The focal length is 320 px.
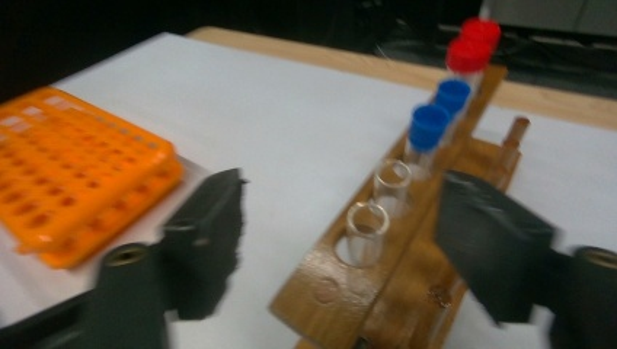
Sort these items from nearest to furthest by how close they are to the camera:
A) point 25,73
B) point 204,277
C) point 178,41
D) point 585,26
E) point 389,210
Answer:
point 204,277, point 389,210, point 178,41, point 25,73, point 585,26

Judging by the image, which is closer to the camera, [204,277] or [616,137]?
[204,277]

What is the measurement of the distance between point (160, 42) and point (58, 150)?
38.2 cm

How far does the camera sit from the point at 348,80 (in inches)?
16.49

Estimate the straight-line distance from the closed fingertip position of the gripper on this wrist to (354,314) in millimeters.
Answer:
49

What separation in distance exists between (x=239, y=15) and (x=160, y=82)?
49.99 inches

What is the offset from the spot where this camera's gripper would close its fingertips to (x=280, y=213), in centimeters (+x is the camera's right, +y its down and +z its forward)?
(-3.3, 2.7, 15.7)

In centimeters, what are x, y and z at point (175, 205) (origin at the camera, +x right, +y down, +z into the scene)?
(-12.0, 2.9, 28.7)

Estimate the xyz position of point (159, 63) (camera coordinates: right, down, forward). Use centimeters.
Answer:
(-24.6, -18.4, 52.1)

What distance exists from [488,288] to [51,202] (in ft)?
0.928

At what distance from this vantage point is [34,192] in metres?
0.244

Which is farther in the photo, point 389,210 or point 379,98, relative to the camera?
point 379,98

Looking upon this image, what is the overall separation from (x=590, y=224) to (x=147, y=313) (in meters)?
0.297

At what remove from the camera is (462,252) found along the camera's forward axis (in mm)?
84

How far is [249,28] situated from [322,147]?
58.61 inches

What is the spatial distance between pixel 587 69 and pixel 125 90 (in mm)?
1978

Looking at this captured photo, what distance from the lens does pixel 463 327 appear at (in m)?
0.190

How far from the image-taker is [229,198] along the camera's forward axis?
0.082 m

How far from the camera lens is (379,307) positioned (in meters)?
0.191

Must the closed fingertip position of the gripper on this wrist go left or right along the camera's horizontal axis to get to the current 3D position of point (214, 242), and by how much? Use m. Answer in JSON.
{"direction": "left", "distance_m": 0.030}

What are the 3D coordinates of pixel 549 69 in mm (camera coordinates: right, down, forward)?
(1199, -523, 1560)

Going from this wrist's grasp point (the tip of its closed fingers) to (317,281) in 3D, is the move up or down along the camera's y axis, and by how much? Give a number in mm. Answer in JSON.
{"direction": "down", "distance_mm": 38}

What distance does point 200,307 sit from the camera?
7.3 cm

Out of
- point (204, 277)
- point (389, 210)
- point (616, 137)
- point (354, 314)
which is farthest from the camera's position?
point (616, 137)

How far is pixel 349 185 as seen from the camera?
28.4cm

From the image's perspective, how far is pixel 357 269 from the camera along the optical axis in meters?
0.133

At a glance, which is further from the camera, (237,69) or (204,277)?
(237,69)
